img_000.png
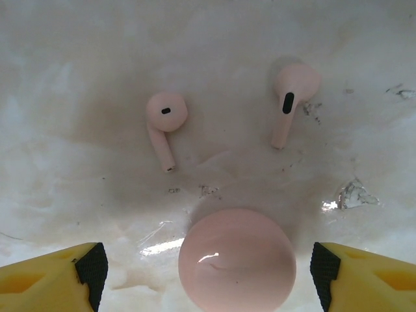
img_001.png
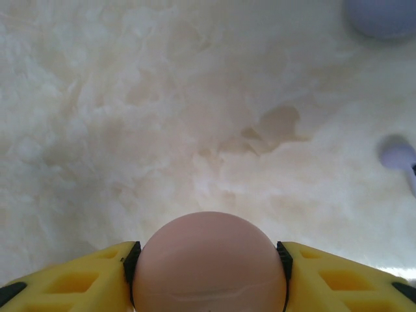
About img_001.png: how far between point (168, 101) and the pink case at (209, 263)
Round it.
0.15 meters
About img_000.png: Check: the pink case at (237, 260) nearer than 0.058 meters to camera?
no
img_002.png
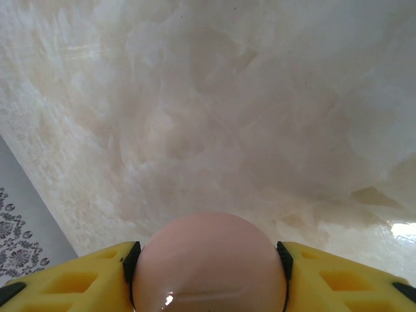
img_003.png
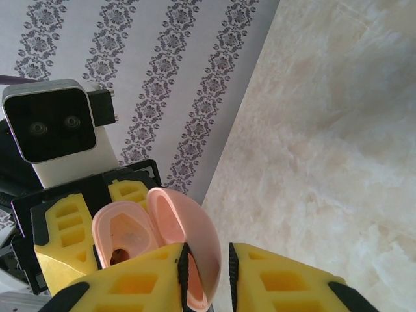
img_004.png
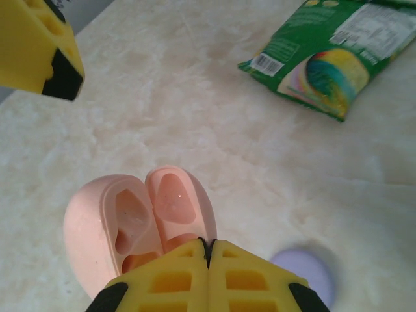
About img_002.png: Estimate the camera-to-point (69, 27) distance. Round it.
0.17 meters
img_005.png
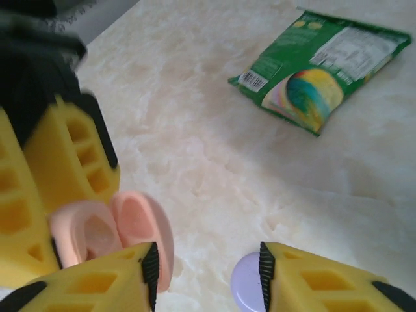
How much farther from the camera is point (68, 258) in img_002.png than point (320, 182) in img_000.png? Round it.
0.39 meters
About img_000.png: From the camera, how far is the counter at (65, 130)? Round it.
0.11 meters
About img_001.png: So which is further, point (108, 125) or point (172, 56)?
point (108, 125)
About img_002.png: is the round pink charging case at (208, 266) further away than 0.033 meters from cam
yes
